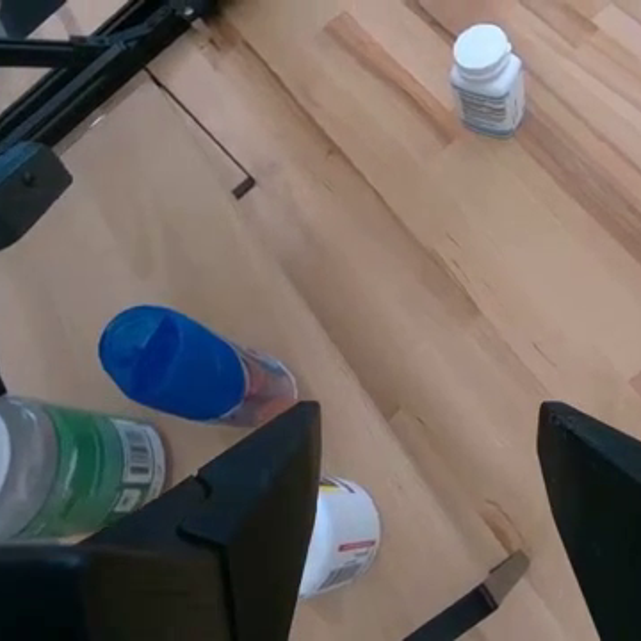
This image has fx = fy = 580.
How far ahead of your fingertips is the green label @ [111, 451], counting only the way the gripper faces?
14.9 centimeters
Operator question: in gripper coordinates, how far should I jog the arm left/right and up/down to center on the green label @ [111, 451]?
14.6 centimeters left, 10.4 centimeters down
